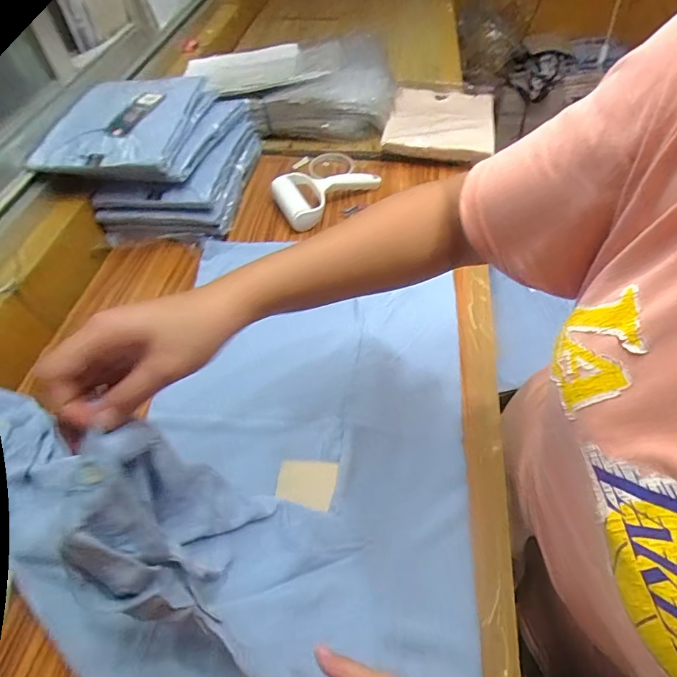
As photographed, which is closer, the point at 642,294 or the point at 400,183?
the point at 642,294

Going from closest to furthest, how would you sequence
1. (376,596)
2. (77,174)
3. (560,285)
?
(560,285) → (376,596) → (77,174)

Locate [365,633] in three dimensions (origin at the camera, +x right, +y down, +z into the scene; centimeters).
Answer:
(2.4, 26.2, 37.7)

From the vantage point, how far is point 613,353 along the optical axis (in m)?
0.213

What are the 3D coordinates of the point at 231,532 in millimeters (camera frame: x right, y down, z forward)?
(-99, 180, 394)

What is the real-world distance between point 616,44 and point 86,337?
8.415ft

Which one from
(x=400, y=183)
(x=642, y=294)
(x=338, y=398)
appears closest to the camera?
(x=642, y=294)

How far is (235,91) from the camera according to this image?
834 millimetres

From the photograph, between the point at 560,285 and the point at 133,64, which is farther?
the point at 133,64

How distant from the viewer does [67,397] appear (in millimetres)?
237

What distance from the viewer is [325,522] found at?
424 millimetres

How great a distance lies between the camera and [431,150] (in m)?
0.791

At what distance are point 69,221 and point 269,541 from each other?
0.547 metres

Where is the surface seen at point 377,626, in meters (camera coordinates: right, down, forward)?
(0.035, 0.259, 0.381)

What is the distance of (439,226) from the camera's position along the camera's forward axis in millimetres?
356

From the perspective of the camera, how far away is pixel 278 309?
31.3 centimetres

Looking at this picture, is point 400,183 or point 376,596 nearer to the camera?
point 376,596

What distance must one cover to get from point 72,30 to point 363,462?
35.86 inches

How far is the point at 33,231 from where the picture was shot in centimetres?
56.4

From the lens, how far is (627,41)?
1919mm

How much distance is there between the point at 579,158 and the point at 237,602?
422mm

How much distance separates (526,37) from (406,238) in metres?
2.046

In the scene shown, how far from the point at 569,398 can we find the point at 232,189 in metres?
0.644
